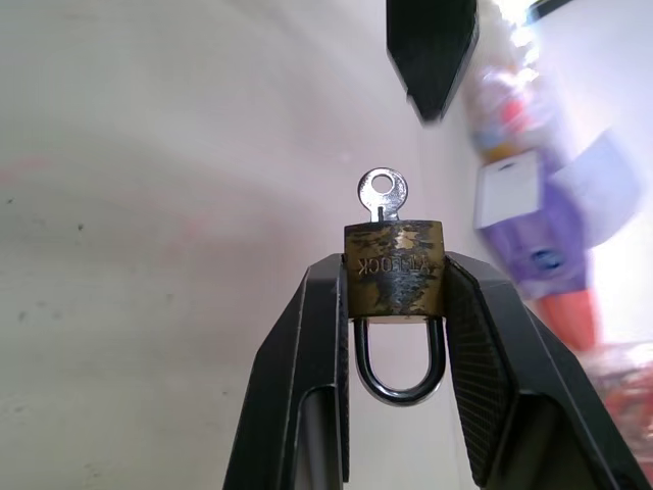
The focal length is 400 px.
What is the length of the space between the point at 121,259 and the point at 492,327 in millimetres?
95

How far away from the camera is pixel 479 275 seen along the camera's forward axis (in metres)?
0.08

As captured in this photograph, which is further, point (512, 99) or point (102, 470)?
point (512, 99)

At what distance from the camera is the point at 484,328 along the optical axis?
6.6cm

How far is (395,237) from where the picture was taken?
0.09 m

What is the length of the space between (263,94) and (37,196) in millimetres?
102

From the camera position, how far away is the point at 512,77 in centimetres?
39.1

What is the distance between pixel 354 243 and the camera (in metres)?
0.10

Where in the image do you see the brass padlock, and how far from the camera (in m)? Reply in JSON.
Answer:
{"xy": [395, 270], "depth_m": 0.089}

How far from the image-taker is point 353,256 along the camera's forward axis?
0.307ft

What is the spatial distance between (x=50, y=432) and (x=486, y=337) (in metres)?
0.09

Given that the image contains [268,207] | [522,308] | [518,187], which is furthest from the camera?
[518,187]

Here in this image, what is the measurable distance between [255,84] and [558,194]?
0.28 metres

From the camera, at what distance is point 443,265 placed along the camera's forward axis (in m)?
0.09

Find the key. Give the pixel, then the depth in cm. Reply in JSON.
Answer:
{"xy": [383, 192], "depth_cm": 9.9}

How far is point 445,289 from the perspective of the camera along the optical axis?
89 millimetres

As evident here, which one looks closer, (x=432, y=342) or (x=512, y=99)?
(x=432, y=342)

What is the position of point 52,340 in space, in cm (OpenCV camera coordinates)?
(-6.3, 2.3, 9.4)

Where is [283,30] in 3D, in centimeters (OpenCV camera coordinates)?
(-1.9, -10.6, 19.9)
